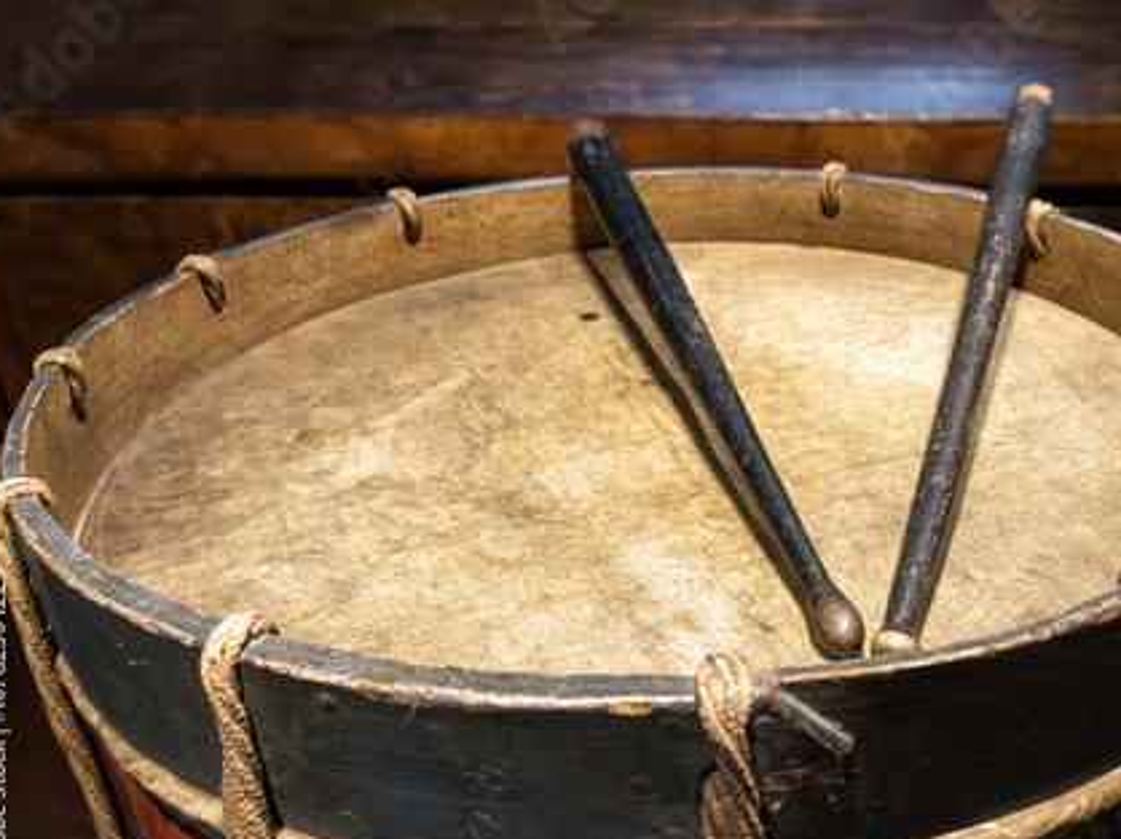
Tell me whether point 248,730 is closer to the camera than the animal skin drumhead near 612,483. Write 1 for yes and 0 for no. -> 1
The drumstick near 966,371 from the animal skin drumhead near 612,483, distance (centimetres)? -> I'd say 15.2 centimetres.
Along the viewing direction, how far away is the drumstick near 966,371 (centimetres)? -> 75.6 centimetres or so.
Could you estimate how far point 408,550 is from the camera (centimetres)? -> I'd say 70.8 centimetres.
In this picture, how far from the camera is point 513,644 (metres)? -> I'd say 0.662 metres.
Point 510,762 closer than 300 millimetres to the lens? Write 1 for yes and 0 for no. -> 0
